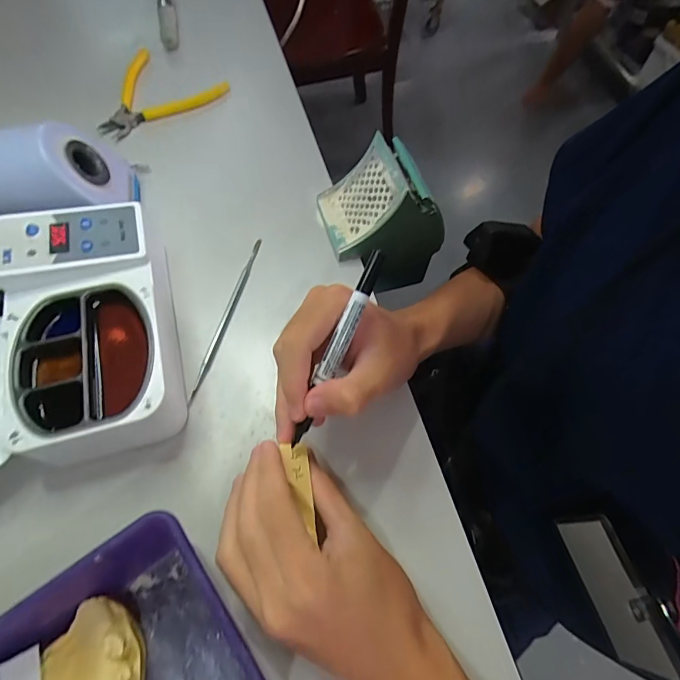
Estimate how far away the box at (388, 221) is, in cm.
43.0
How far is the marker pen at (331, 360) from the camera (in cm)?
26.4
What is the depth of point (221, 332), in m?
0.372
